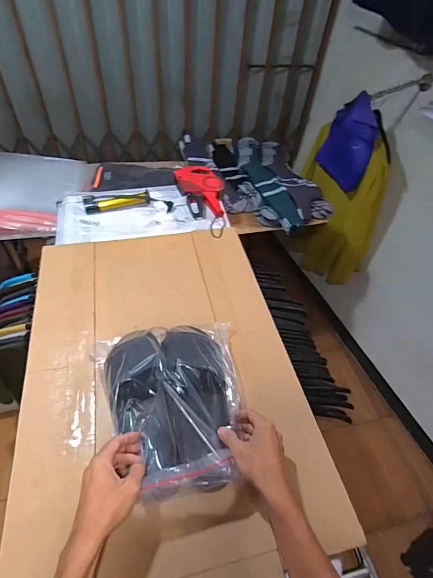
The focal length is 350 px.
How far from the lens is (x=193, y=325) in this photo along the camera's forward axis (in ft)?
2.46

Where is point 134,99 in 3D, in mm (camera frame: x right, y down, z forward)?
(-446, -1027, 1877)

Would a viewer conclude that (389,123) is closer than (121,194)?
No

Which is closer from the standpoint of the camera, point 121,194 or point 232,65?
point 121,194

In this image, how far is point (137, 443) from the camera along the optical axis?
0.54 m

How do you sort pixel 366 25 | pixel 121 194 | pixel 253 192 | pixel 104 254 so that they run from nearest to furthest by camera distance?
pixel 104 254, pixel 121 194, pixel 253 192, pixel 366 25

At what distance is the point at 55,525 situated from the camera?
0.50 meters

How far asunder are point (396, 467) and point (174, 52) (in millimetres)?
2229

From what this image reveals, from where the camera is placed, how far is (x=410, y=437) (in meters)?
1.56

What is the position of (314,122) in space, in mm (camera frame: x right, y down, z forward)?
(557, -948, 1973)

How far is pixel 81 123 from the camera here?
6.171ft

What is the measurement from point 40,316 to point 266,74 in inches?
73.33

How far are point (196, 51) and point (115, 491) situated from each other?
1968 mm

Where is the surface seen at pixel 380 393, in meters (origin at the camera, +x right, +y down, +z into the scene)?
(0.798, 0.507, 1.682)

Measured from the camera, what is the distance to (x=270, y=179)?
1.24 m

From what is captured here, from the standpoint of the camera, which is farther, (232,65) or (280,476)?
(232,65)

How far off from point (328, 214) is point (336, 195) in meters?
0.36

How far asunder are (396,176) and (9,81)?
1877 mm

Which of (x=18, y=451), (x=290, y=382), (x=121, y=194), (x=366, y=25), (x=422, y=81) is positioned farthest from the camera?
(x=366, y=25)

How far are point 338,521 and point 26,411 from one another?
534 mm

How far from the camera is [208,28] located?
1.68m

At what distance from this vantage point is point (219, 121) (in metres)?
1.99

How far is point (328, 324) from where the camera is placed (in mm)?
1829
